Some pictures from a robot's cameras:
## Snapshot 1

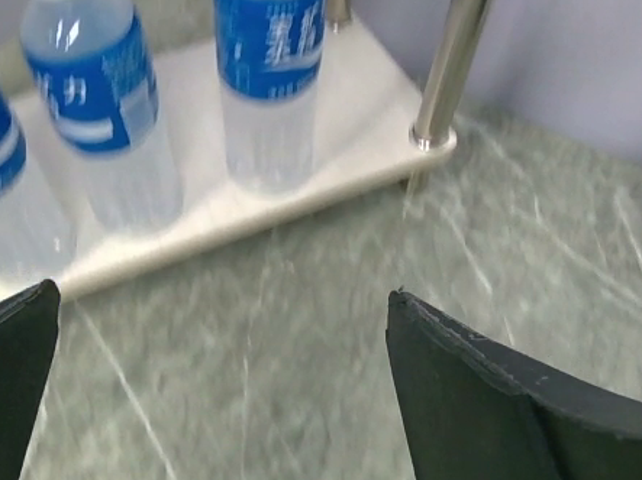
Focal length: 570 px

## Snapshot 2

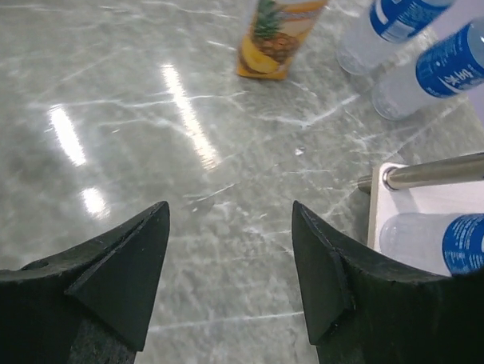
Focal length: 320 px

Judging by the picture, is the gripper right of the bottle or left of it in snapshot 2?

Left

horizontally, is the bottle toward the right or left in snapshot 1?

Left

